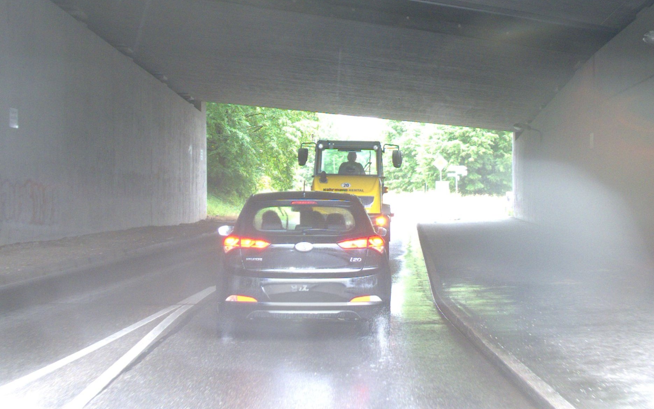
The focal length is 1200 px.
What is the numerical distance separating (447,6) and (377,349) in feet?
74.8

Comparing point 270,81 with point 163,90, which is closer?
point 163,90

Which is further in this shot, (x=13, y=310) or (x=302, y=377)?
(x=13, y=310)

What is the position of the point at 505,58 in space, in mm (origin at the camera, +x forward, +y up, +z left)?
(38192, 4635, -5706)

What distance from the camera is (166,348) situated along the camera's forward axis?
1111 cm

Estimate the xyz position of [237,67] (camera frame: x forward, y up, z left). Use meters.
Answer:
(41.75, 4.74, 3.11)

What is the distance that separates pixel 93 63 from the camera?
3199 centimetres

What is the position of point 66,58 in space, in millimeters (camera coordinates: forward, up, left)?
(29596, 3583, 6425)

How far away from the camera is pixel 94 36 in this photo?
105 ft

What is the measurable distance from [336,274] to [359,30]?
2371 cm

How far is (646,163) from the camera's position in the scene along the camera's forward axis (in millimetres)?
28200

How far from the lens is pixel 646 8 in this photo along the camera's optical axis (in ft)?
94.7

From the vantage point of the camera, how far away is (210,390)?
9.00 metres

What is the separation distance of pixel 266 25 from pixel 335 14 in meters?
2.50

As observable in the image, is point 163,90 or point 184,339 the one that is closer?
point 184,339

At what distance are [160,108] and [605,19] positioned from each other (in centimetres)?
1587

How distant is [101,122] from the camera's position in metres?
32.8

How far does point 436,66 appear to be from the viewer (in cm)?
4021

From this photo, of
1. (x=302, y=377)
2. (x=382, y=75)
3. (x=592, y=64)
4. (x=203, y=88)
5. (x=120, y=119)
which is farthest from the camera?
(x=203, y=88)

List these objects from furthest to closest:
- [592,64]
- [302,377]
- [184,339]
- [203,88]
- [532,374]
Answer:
[203,88] → [592,64] → [184,339] → [302,377] → [532,374]

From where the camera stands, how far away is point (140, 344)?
37.7ft

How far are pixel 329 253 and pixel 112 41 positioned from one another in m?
24.1

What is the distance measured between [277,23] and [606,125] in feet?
31.9
